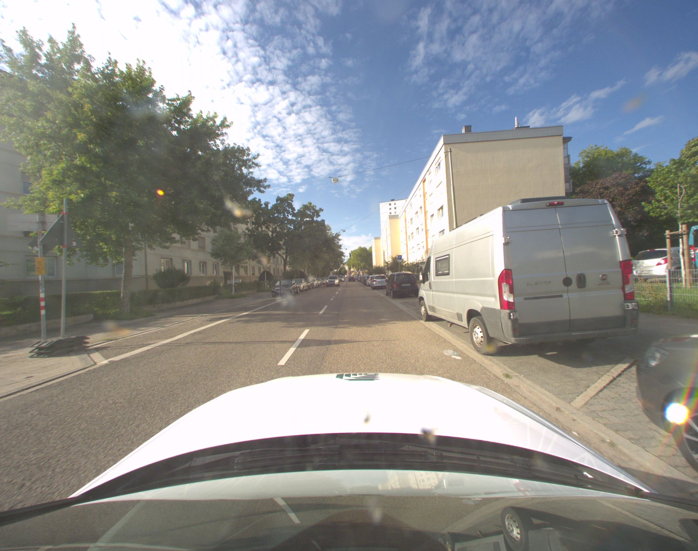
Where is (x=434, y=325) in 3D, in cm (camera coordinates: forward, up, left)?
(737, -144, -228)

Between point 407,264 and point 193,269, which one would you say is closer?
point 193,269

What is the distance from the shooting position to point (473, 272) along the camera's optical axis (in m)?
4.78

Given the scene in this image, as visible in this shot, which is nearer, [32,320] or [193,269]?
[32,320]

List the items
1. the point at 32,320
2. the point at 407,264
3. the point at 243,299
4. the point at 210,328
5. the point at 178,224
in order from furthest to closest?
the point at 407,264 → the point at 243,299 → the point at 178,224 → the point at 32,320 → the point at 210,328

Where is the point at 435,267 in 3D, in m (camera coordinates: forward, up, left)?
(6.78, 0.18, -2.13)

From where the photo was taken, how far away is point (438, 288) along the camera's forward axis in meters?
6.53

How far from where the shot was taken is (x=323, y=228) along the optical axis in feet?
129

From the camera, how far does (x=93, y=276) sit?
73.2 feet

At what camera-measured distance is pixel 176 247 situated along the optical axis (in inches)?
1073

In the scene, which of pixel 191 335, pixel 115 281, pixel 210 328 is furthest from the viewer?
pixel 115 281

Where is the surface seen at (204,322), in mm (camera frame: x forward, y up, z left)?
(9383, -1720, 5372)

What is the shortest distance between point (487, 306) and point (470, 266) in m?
0.81

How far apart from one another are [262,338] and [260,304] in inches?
376

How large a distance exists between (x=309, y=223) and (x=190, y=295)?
78.8 feet

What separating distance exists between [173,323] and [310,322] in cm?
554

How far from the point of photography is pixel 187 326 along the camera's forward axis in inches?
337

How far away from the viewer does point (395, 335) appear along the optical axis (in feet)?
21.1

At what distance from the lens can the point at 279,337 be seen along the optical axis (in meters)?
6.51

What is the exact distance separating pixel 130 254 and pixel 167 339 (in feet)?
25.9

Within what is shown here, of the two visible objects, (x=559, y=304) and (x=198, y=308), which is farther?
(x=198, y=308)

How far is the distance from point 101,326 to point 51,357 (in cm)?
521

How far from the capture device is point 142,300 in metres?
13.7
